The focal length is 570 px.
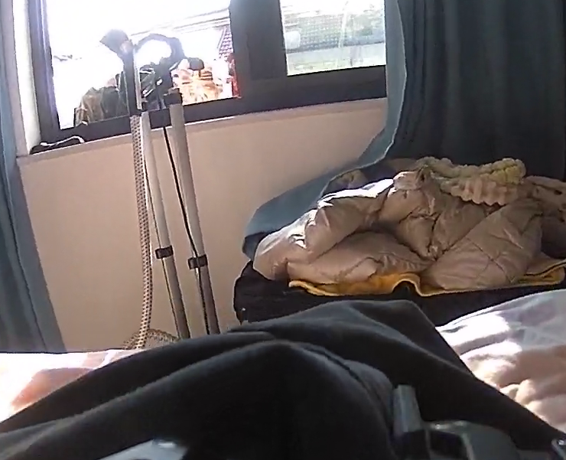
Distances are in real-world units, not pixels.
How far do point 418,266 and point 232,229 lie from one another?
27.12 inches

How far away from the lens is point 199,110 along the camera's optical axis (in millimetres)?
1761

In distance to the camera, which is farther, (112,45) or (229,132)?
(229,132)

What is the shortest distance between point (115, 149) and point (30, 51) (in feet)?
1.86

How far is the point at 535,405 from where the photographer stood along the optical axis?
420 mm

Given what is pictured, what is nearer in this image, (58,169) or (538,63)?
(538,63)

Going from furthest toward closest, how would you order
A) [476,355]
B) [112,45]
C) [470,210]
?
[112,45], [470,210], [476,355]

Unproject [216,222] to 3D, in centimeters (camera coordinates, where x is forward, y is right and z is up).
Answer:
(169.5, -19.8, 2.4)

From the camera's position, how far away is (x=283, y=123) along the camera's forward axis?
5.471ft

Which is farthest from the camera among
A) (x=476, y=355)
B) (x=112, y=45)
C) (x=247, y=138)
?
(x=247, y=138)

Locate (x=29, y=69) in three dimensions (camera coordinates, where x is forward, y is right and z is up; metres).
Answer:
(1.836, -0.915, 0.570)

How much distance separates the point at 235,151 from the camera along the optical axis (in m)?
1.70

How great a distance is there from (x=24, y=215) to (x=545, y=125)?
1.66 meters

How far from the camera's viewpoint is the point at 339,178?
4.690 ft

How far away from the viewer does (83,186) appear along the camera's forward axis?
1.76 metres

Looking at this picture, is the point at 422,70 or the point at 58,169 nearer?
the point at 422,70

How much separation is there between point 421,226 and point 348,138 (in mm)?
552

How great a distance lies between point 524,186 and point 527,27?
586 millimetres

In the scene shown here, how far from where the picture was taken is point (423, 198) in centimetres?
115.2

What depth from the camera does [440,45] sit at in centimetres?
146.9

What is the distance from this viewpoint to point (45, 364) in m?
0.56

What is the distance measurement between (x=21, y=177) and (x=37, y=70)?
1.302ft

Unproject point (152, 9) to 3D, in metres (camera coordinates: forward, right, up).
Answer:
(1.840, -0.468, 0.757)
